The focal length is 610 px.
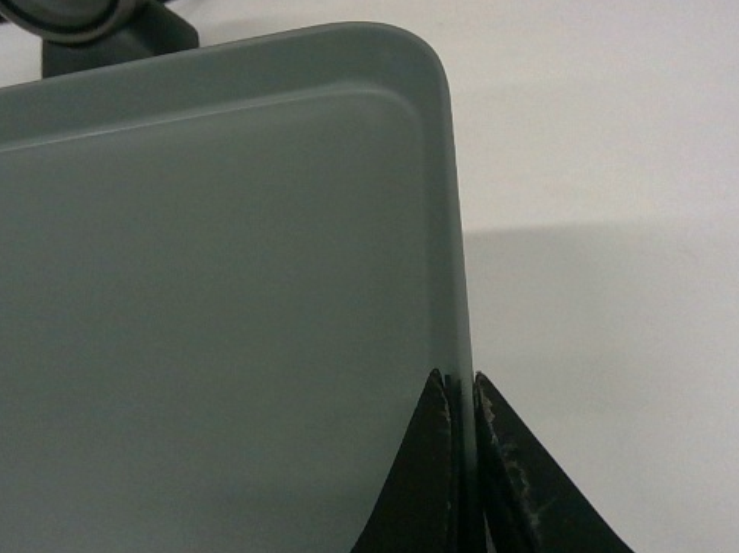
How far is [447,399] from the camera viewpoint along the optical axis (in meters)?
0.091

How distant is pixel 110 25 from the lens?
0.344 m

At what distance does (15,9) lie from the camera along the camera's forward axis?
1.112ft

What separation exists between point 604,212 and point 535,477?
0.212m

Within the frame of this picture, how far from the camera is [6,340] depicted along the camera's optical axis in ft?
0.475

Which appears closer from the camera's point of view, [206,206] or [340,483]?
[340,483]

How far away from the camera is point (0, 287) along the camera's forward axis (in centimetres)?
15.9

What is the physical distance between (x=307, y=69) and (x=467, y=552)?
0.407ft

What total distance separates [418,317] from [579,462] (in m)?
0.106

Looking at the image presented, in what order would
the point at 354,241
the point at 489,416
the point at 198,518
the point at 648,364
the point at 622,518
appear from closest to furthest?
the point at 489,416 < the point at 198,518 < the point at 354,241 < the point at 622,518 < the point at 648,364

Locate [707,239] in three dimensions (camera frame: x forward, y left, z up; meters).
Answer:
(0.244, -0.140, 0.015)

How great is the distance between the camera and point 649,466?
0.622 ft

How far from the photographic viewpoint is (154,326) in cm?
13.0

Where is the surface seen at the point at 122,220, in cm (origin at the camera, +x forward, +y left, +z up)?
(15.5, 6.2, 1.4)

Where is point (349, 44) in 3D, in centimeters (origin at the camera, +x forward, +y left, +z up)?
(15.5, 0.5, 6.0)

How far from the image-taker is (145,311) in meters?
0.133

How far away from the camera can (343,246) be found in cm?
13.5

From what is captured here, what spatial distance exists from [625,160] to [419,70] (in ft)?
0.570

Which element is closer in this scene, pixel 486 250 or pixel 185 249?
pixel 185 249

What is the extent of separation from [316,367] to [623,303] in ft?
0.512

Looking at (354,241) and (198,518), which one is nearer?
(198,518)

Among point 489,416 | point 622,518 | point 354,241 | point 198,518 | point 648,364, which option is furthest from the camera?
point 648,364

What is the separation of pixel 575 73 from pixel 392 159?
9.38 inches
